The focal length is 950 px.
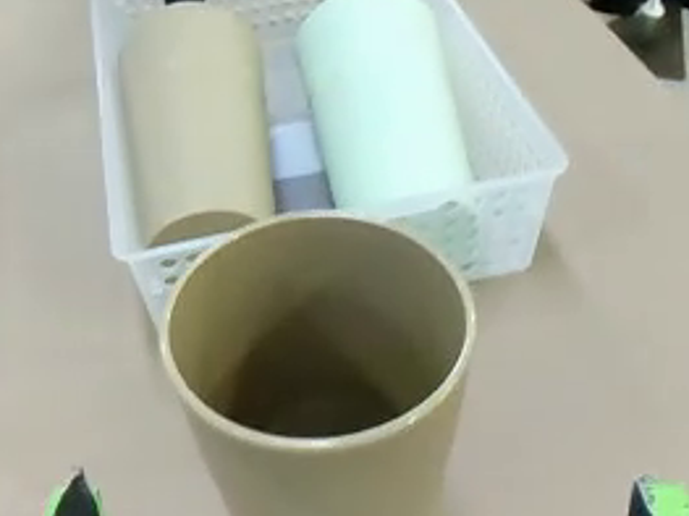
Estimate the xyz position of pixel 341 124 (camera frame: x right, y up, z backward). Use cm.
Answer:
(-0.1, 6.6, -46.8)

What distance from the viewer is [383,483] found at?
25.7cm

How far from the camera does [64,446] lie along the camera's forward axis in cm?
41.8

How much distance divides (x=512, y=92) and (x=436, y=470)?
241 mm

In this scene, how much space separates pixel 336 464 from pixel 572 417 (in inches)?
8.06

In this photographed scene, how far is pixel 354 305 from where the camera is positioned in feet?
0.993

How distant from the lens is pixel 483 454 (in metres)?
0.406

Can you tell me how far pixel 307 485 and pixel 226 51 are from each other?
0.300 m

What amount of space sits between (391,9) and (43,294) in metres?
0.240

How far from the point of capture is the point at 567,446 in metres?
0.407

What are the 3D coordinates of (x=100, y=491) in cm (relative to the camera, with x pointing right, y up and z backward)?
(-10.7, -10.3, -40.1)

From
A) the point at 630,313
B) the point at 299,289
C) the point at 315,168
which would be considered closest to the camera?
the point at 299,289

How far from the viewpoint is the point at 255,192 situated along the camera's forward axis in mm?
447

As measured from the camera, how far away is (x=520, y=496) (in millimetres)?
392

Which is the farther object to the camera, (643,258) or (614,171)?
(614,171)

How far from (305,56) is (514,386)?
0.210m

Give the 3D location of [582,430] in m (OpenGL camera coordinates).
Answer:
(0.106, -0.078, -0.412)

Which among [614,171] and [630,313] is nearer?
[630,313]

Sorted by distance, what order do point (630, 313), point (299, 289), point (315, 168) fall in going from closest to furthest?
point (299, 289) < point (630, 313) < point (315, 168)

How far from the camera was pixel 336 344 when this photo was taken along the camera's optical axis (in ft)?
1.033

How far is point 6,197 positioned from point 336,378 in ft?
0.994

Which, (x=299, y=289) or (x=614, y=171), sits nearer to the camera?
(x=299, y=289)

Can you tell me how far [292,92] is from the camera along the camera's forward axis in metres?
0.600
